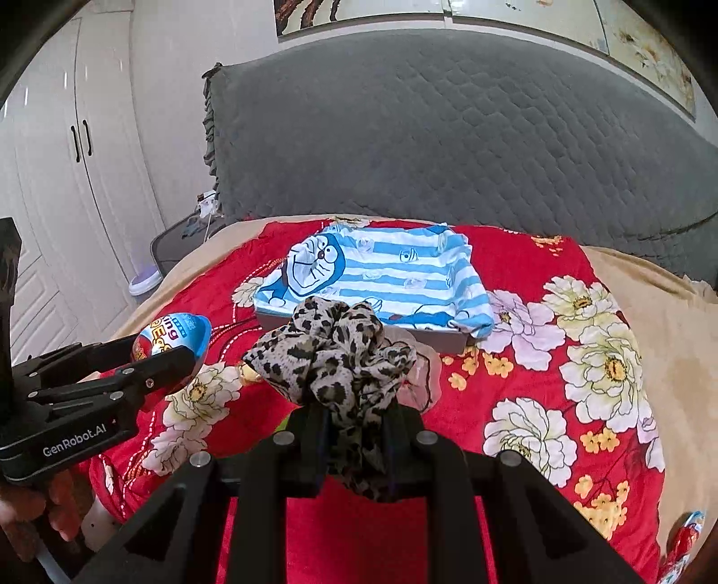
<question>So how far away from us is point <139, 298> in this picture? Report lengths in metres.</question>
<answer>Roughly 1.075 metres.</answer>
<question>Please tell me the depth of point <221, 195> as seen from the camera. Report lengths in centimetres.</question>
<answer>I'd say 84.6 centimetres.</answer>
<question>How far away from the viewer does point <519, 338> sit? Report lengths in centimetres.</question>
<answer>That's 31.8 centimetres.</answer>
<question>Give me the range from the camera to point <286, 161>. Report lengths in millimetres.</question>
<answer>About 723 millimetres.</answer>
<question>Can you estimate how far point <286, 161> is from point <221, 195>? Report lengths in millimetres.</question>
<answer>Best guess: 307 millimetres.</answer>
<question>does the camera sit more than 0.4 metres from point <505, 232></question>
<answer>Yes</answer>
